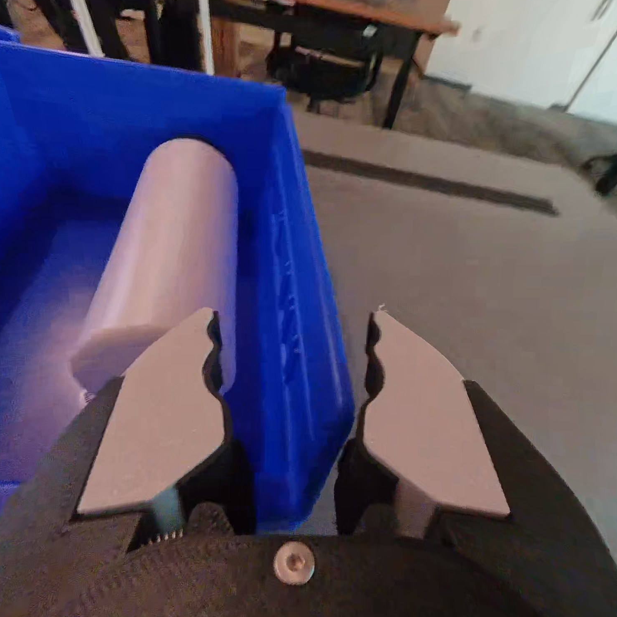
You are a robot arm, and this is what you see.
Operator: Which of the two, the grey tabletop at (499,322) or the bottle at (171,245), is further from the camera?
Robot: The grey tabletop is the farther one.
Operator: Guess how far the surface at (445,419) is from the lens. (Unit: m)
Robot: About 0.079 m.
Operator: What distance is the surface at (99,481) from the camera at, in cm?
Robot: Close to 6.1 cm.
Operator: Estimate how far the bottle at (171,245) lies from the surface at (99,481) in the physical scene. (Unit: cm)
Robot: They're about 12.8 cm apart.
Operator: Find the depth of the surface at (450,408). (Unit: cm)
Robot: Roughly 8.2 cm.
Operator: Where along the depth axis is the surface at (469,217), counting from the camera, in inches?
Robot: Roughly 16.1 in.
